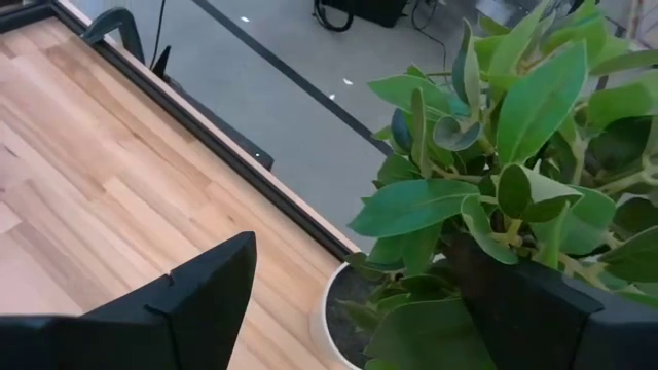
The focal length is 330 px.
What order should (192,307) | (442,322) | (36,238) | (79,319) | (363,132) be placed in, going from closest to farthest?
(79,319), (192,307), (442,322), (36,238), (363,132)

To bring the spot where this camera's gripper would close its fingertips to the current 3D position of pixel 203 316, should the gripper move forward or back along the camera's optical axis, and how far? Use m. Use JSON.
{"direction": "back", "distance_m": 0.040}

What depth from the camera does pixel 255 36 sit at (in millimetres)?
1951

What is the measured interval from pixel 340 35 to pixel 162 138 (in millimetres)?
1890

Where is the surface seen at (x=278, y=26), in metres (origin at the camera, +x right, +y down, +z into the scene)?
(-0.303, -0.993, 2.051)

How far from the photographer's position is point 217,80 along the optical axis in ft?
5.63

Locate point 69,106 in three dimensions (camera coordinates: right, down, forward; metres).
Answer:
(-0.412, -0.129, 0.528)

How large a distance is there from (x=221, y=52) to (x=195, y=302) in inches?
78.01

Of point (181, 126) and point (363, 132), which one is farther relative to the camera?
point (363, 132)

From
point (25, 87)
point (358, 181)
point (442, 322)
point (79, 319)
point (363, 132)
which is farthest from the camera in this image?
point (363, 132)

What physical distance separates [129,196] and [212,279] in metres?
0.49

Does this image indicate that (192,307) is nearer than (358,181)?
Yes

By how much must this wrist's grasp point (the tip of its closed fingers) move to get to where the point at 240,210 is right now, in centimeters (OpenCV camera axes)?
(-14.9, 1.8, 42.1)

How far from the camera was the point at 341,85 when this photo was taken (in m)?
1.95

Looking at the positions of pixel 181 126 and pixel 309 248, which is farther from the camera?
pixel 181 126

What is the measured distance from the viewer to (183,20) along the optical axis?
185.0 centimetres

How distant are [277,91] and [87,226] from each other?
1.45 metres

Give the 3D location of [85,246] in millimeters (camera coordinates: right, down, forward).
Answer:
(-323, 79, 443)

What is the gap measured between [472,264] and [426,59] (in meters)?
2.47

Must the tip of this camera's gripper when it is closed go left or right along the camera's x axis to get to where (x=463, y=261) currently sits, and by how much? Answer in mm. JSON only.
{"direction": "right", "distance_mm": 30}

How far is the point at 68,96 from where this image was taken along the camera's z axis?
0.54m

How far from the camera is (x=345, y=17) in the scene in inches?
87.46

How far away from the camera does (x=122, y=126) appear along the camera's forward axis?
1.767 feet

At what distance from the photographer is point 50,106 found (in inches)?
20.45

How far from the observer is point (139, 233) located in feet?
1.54

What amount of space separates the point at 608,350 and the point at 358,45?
7.606 ft

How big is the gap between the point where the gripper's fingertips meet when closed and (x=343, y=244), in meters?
0.43
